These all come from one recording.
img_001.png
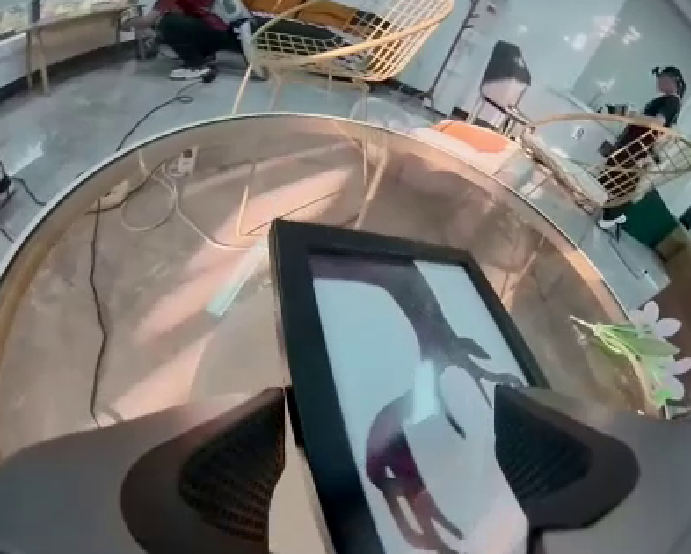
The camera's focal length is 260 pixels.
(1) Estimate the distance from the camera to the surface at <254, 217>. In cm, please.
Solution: ~81.1 cm
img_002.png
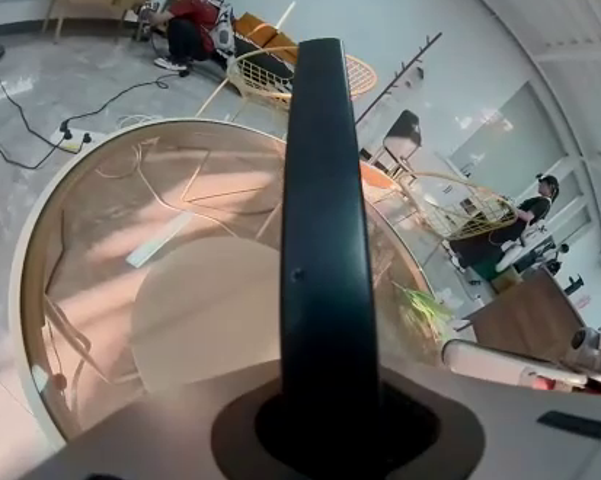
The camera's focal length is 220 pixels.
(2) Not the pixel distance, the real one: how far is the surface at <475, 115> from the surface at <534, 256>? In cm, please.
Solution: ~318.9 cm
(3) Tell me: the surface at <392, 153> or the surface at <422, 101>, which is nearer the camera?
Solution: The surface at <392, 153>
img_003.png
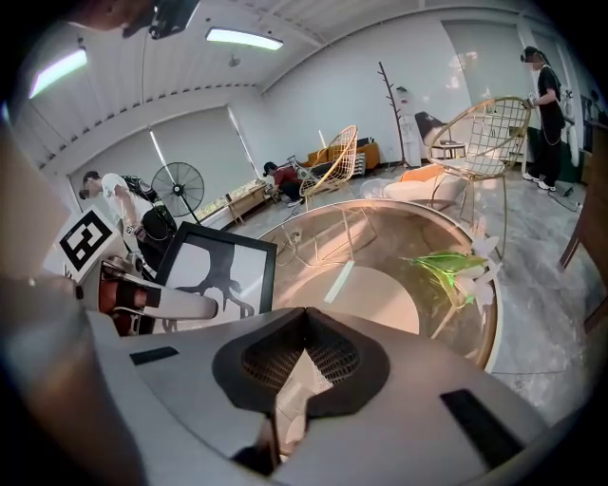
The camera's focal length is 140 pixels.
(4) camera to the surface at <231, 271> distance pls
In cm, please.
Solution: ~16.4 cm
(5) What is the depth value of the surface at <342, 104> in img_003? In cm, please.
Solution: ~217.4 cm
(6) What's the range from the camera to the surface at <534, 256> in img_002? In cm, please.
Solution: ~289.4 cm
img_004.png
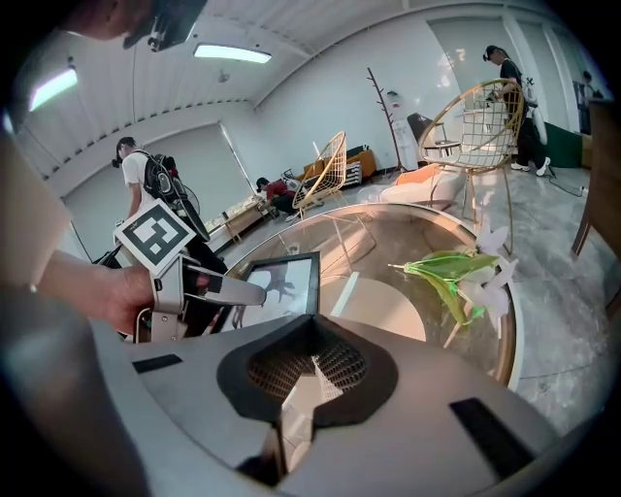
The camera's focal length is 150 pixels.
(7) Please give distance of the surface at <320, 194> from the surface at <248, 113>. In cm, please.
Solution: ~397.2 cm
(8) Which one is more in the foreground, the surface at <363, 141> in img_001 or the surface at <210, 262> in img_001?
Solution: The surface at <363, 141> in img_001
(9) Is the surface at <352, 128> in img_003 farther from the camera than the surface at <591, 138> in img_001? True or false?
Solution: False
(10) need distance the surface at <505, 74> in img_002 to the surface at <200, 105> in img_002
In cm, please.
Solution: ~356.1 cm
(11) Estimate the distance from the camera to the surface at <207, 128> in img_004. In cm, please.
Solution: ~229.2 cm
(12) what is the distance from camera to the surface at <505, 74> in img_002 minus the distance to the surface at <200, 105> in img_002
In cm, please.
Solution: ~36.7 cm
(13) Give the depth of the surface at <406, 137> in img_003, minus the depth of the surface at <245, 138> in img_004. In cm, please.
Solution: -110.8 cm
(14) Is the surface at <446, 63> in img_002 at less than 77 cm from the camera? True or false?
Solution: False
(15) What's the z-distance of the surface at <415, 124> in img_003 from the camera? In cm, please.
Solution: ~157.9 cm
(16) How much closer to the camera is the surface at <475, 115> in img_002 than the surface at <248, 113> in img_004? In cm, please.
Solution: 65.1 cm
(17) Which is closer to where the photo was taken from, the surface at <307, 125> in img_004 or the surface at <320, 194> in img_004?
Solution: The surface at <320, 194> in img_004
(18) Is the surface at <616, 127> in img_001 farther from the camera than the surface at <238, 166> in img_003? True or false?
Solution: False
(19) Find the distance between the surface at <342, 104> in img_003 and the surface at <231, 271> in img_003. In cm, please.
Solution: ~339.6 cm
